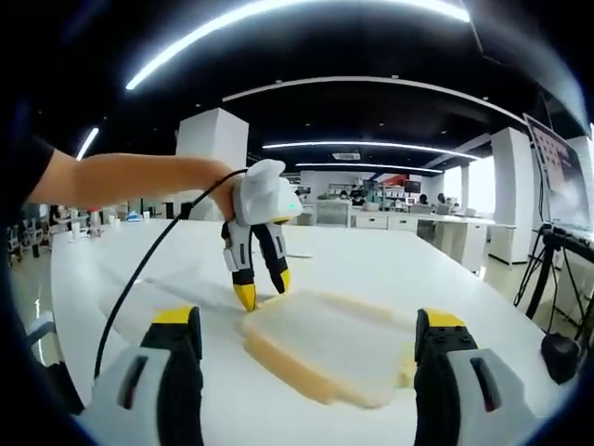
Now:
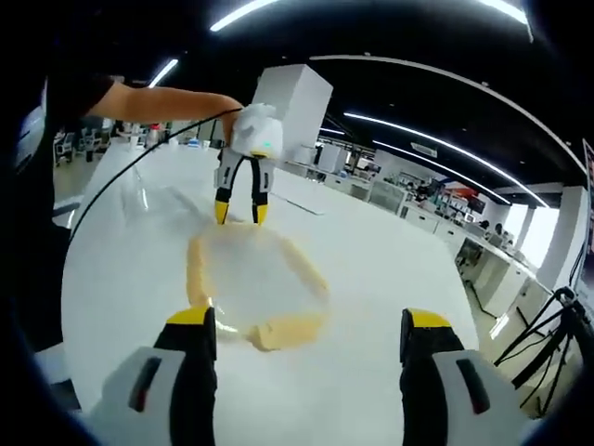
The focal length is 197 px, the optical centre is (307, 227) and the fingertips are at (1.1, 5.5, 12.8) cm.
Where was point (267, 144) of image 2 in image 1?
[291, 206]
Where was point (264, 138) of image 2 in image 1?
[285, 201]
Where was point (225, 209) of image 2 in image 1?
[254, 291]
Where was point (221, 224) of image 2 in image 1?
[253, 309]
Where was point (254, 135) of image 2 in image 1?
[275, 200]
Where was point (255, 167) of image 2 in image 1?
[264, 234]
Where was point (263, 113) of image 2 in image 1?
[276, 174]
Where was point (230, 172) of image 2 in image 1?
[245, 248]
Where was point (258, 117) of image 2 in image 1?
[275, 179]
